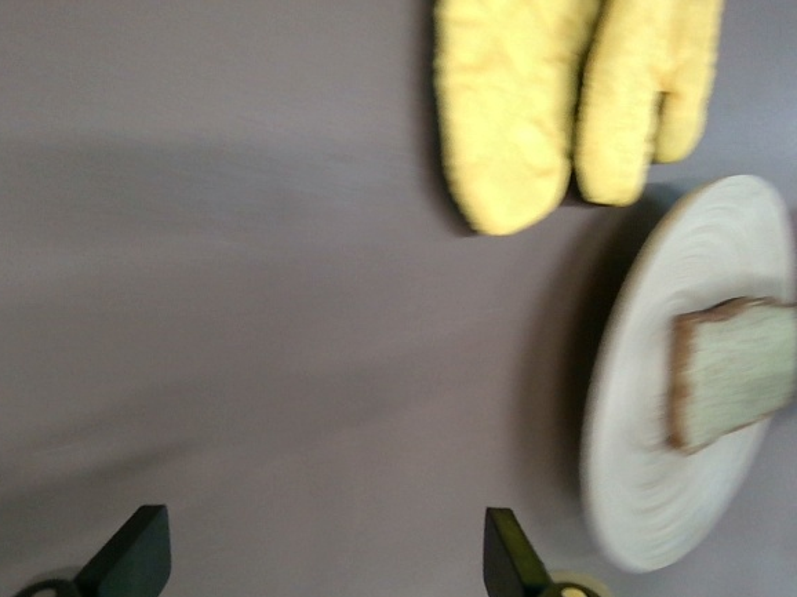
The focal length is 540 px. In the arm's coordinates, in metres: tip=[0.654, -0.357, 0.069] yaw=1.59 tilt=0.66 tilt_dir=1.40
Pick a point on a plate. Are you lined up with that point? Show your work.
Plate: at (721, 247)
Spot straight below the gripper: (234, 465)
Offset right in the picture ≈ 0.368 m
Offset up in the picture ≈ 0.074 m
Picture right, in the arm's axes = (cos(yaw), sin(yaw)) = (cos(1.59), sin(1.59)) = (-0.019, 1.000)
Picture up, in the arm's axes = (-sin(yaw), cos(yaw)) = (-1.000, -0.019)
Move = offset right × picture right + offset up × picture up = 0.368 × (-0.019, 1.000) + 0.074 × (-1.000, -0.019) = (-0.081, 0.367) m
New position = tip + move = (0.654, -0.357) + (-0.081, 0.367) = (0.573, 0.010) m
Distance to move = √((-0.081)² + 0.367²) = 0.376 m
Lined up (within 0.02 m)? 0.376 ≥ 0.02, so no
